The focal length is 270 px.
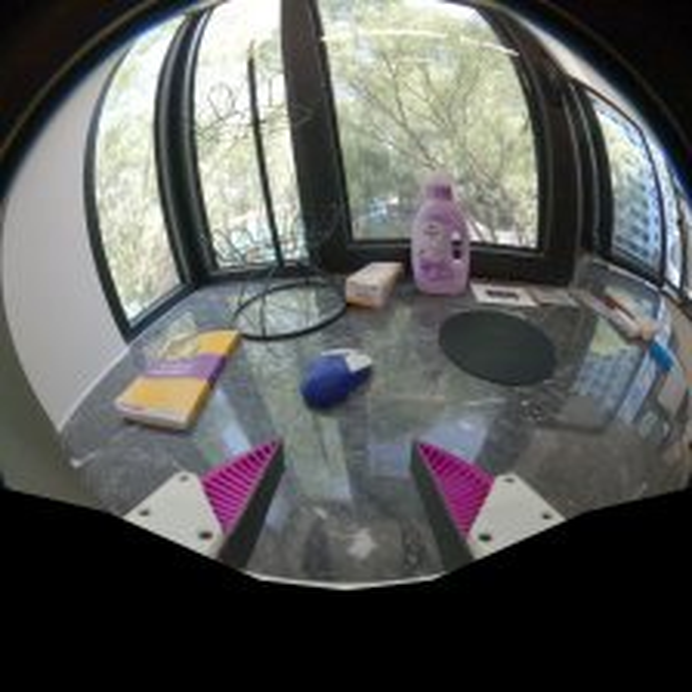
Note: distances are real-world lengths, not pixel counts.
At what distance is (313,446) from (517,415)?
0.808ft

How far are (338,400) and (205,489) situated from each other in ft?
0.81

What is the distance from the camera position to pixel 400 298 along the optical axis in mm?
571

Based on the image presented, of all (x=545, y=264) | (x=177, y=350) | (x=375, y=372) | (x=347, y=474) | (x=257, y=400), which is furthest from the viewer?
(x=545, y=264)

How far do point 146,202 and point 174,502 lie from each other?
889 millimetres

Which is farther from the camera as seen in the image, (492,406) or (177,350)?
(177,350)

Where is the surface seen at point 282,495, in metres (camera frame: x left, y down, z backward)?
(0.062, 0.148, -0.230)

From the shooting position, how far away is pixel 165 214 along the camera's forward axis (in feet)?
2.09

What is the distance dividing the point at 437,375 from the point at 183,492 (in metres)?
0.34

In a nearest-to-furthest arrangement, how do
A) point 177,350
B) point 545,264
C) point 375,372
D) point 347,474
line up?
1. point 347,474
2. point 375,372
3. point 177,350
4. point 545,264

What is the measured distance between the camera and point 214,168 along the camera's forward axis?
0.63 m

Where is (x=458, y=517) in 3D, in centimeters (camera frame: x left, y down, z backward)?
(-4.1, 6.2, -7.6)

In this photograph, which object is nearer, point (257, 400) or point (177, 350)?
point (257, 400)

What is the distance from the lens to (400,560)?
0.16 meters

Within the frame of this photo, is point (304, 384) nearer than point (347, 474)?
No

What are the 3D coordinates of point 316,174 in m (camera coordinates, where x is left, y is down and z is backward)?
(0.072, -0.412, -0.557)

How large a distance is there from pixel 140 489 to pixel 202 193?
33.10 inches

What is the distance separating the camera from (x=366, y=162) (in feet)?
1.87

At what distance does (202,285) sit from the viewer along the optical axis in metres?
0.84

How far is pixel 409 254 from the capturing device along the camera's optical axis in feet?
2.08

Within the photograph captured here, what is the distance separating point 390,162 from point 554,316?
0.53 m

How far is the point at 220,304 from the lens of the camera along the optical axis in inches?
26.35

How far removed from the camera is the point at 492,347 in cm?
38.9
